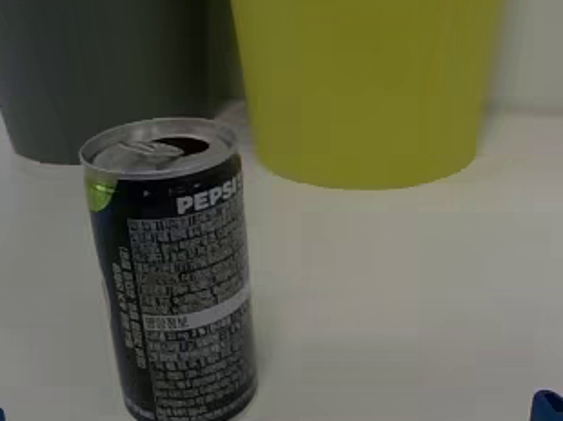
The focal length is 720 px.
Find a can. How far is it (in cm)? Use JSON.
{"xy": [173, 273], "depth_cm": 22.6}
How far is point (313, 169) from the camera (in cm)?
45.2
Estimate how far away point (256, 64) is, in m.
0.442
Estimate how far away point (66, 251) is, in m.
0.394
